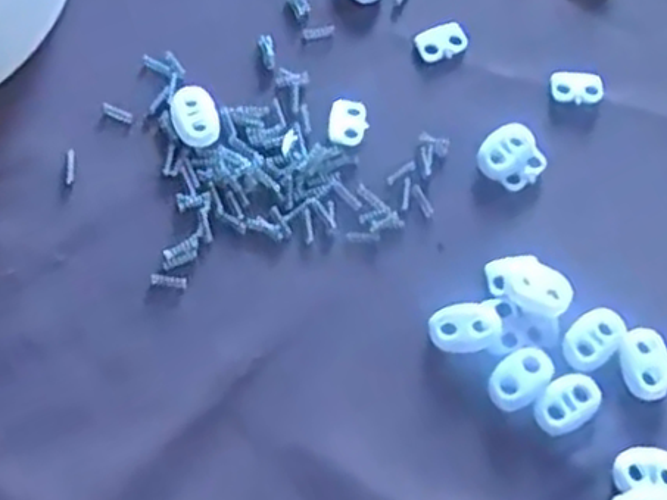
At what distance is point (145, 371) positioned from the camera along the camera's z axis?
0.31 meters

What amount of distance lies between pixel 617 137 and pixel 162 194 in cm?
16.1

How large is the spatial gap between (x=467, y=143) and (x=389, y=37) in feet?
0.17

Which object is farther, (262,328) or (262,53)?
(262,53)

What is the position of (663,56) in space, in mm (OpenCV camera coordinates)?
(123, -72, 356)

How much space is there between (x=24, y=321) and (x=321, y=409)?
0.10 metres

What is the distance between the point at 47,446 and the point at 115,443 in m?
0.02

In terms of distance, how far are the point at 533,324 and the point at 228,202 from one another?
109mm

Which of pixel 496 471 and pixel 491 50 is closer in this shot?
pixel 496 471

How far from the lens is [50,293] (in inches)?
12.57

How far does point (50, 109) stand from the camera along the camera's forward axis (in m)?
0.34

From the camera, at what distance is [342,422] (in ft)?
1.01

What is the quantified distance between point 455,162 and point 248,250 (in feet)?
0.26

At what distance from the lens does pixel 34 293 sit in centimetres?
31.9

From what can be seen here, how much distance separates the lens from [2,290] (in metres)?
0.32

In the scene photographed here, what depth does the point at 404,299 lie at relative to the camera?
32.1 cm

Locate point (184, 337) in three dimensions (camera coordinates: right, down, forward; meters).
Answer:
(-0.048, 0.028, 0.316)

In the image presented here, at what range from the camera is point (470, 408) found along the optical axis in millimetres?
308

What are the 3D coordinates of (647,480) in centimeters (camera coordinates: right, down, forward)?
(9.6, 7.0, 29.9)

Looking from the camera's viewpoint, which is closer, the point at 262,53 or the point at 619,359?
the point at 619,359

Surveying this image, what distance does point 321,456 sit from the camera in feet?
0.99
